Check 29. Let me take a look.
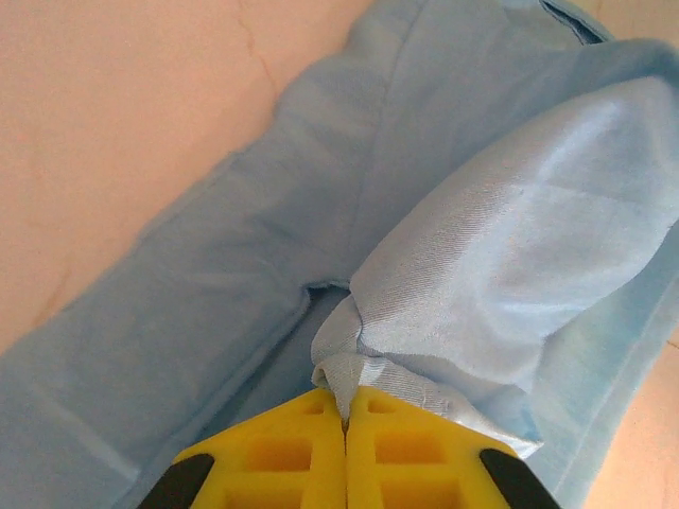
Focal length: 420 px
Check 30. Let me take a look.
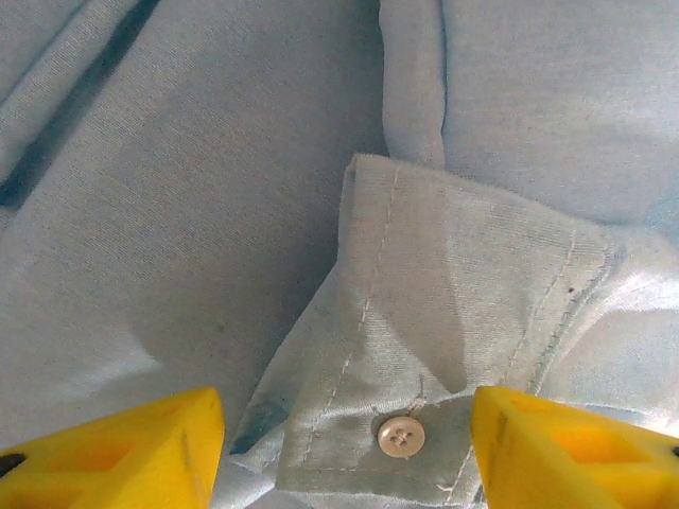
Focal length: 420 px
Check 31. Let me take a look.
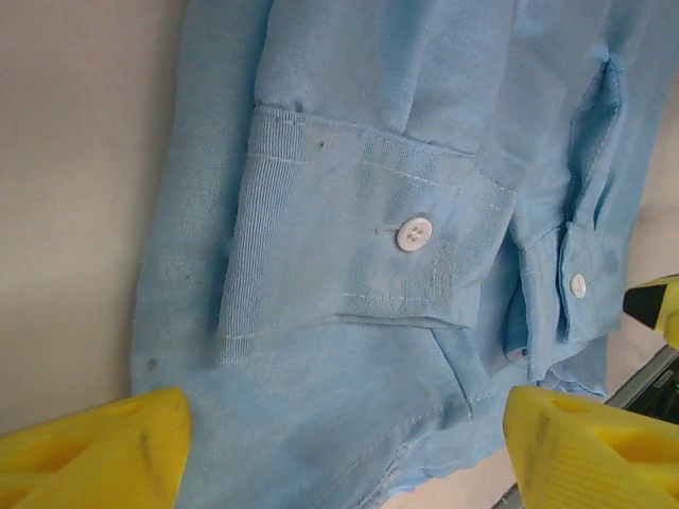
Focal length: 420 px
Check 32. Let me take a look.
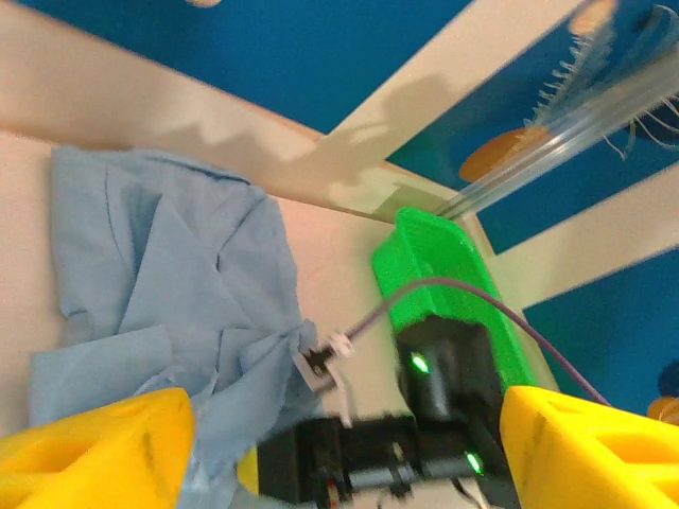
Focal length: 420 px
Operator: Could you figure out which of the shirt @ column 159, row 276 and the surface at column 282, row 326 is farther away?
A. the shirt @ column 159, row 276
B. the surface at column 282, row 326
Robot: B
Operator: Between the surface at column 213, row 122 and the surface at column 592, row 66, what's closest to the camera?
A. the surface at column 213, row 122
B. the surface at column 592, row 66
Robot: A
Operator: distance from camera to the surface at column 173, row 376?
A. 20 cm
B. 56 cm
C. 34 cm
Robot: C
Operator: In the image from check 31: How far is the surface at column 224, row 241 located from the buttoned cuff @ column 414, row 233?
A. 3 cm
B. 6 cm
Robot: B
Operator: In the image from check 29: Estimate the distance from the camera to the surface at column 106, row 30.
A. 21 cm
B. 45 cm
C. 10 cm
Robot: A
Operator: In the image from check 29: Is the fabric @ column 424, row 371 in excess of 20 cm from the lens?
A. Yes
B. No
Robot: B
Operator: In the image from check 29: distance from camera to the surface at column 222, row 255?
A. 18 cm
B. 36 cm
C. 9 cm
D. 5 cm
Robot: A
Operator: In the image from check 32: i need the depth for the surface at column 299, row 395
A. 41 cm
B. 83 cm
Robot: A
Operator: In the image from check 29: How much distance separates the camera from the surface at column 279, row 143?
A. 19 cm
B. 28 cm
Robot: A
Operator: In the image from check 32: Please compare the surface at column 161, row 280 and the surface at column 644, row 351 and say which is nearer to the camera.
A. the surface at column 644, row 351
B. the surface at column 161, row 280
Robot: B
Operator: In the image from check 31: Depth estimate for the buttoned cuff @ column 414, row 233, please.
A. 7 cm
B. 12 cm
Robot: B
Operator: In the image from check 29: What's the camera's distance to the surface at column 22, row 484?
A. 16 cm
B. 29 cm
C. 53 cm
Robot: A
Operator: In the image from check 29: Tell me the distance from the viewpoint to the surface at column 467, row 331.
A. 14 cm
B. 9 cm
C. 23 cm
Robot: A
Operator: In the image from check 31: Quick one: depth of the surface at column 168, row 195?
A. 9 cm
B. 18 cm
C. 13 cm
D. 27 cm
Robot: A
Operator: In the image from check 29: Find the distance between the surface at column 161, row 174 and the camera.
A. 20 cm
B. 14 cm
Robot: A
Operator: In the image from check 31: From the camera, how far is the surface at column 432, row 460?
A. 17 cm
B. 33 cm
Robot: A
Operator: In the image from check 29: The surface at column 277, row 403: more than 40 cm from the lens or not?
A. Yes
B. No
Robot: B
